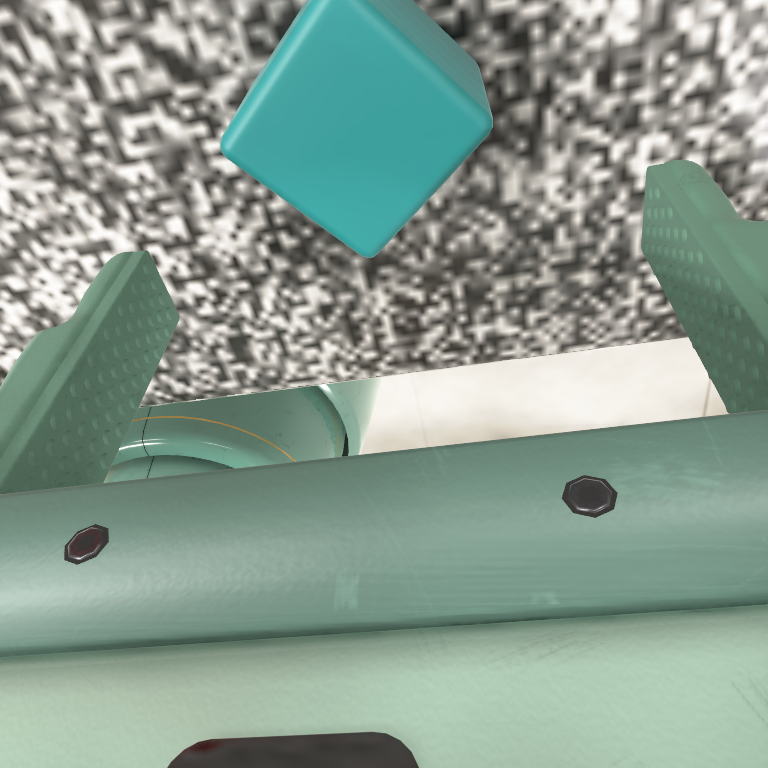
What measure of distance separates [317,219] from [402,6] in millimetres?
45

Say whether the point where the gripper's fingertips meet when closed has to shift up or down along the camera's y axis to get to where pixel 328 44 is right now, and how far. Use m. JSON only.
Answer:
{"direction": "up", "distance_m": 0.029}

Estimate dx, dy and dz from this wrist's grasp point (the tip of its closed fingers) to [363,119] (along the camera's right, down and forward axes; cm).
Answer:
(-0.5, -1.9, -2.7)

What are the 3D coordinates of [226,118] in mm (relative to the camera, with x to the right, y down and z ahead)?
(-39, -67, 163)

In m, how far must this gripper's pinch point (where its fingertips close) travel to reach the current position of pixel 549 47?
0.059

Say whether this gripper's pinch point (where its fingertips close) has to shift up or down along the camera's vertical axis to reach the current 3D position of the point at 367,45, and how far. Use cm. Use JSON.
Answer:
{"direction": "up", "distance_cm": 2.8}

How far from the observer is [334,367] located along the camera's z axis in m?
0.216

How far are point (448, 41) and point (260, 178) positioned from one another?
0.170 feet

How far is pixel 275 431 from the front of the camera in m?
0.598

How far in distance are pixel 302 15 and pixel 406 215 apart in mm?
41

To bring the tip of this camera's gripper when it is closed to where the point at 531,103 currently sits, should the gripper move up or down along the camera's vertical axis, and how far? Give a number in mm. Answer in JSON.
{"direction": "up", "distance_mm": 37}

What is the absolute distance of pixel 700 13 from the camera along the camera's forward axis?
14.5cm

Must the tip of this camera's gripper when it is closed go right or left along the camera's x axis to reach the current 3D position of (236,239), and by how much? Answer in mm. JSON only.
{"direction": "left", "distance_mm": 44}

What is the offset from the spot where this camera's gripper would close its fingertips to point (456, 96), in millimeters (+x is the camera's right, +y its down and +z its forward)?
(12, -22, -29)

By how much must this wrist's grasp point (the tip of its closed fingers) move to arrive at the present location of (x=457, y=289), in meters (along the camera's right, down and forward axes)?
(0.020, 0.003, 0.045)

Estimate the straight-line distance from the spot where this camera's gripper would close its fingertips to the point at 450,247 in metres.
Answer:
0.040

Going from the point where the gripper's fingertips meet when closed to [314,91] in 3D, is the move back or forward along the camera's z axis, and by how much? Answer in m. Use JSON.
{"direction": "back", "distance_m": 0.030}

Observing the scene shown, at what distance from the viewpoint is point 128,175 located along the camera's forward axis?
0.570ft

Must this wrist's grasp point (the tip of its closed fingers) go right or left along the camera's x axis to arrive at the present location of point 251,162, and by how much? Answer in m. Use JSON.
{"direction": "left", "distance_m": 0.028}

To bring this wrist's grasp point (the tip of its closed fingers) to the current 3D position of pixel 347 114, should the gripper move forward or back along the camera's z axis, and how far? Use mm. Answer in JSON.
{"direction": "back", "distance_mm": 27}
